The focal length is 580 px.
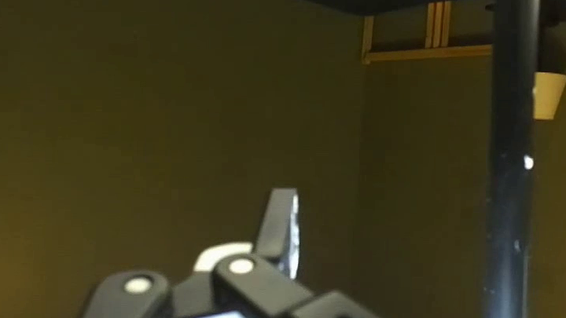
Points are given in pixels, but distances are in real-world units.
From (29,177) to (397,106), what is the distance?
1.804 meters

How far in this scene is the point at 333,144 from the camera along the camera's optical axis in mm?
3238

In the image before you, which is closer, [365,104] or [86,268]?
[86,268]

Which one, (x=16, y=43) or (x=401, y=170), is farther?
(x=401, y=170)

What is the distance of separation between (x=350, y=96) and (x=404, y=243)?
879 mm

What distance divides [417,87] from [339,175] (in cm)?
67.9

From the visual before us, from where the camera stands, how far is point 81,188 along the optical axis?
2520mm

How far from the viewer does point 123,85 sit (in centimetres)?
255.9

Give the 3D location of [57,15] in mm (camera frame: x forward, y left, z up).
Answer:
(2397, 893, 578)

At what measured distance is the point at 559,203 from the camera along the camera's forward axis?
2.355m

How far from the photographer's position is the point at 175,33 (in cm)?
264.8

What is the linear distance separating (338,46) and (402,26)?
0.367 metres

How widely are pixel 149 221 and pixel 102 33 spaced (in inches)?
33.41

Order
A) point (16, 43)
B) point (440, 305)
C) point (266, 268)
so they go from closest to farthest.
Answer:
point (266, 268) → point (16, 43) → point (440, 305)

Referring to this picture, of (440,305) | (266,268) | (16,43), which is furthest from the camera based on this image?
(440,305)

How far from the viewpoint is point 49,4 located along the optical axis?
2375mm

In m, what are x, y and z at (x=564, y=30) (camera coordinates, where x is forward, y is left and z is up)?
(2.331, -1.193, 0.547)

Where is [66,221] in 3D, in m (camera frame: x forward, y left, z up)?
(2.504, 0.891, -0.260)

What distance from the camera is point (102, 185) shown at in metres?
2.564

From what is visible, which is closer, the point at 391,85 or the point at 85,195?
the point at 85,195

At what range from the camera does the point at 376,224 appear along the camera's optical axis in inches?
127.23

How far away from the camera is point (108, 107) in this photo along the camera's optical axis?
8.336 feet

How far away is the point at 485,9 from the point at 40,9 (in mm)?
1926
